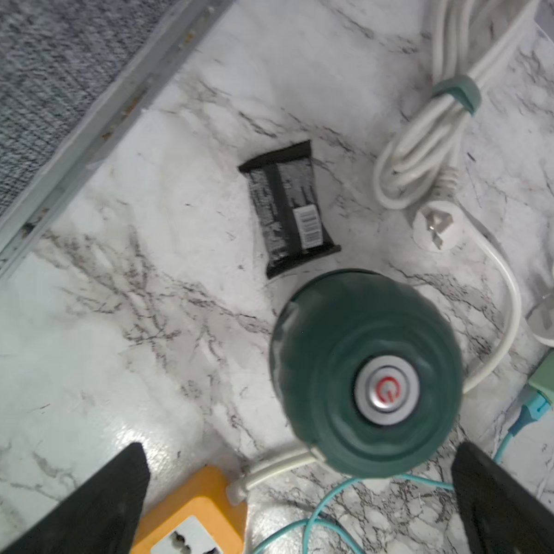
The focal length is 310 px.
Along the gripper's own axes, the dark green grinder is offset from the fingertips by twenty-eight millimetres to the right, five millimetres up and twenty-eight millimetres forward.
